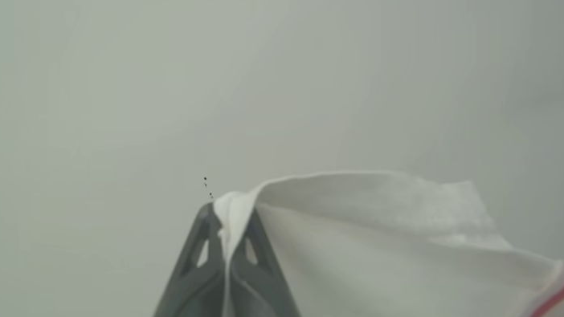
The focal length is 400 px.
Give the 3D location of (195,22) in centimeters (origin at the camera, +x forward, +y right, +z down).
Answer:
(46.6, -10.1, -16.0)

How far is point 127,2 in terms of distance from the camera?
452 millimetres

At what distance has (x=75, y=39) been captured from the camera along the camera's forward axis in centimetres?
43.9

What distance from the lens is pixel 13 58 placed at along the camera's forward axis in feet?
1.393

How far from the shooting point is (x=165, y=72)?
457 mm

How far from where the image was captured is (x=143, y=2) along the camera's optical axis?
45.6 cm

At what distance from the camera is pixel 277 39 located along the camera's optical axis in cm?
48.6

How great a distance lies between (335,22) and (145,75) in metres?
0.239

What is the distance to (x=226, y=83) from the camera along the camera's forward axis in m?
0.471

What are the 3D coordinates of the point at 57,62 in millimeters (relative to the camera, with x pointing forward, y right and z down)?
(435, -256, -112)

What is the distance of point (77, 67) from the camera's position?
0.439 m

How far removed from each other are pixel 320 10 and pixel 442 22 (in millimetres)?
162
